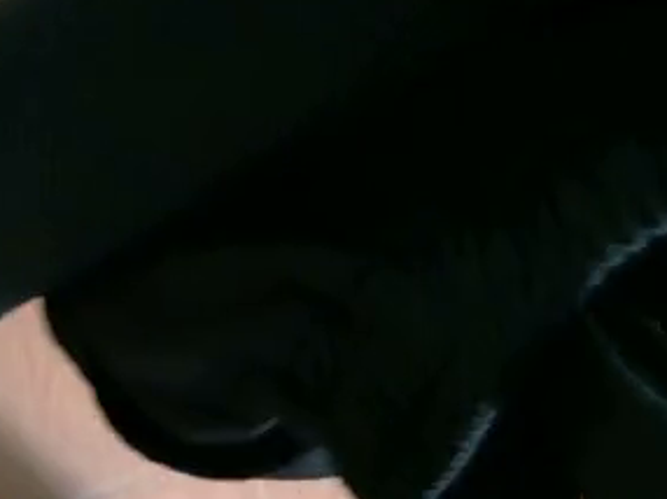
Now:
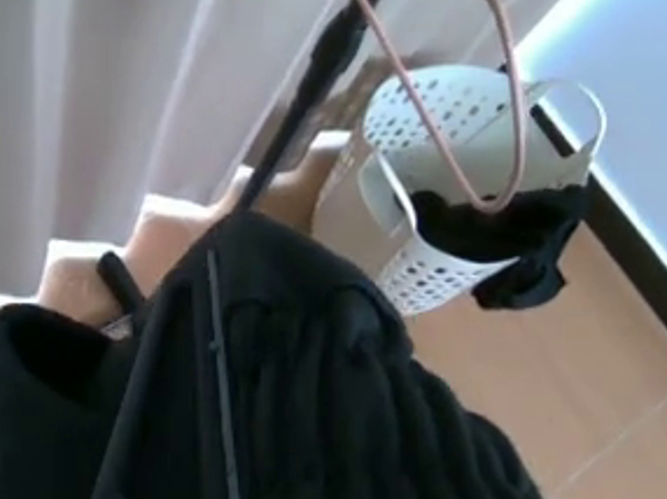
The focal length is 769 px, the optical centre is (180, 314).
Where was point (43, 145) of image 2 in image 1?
out of view
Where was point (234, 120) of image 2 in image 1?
out of view
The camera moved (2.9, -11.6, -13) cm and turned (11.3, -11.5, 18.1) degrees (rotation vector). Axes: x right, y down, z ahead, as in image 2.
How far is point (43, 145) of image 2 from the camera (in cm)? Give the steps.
Same point in image 1: out of view, so can't triangulate
Depth ≈ 94.0 cm
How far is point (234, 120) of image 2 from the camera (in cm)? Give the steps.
Same point in image 1: out of view, so can't triangulate
Depth ≈ 121.5 cm
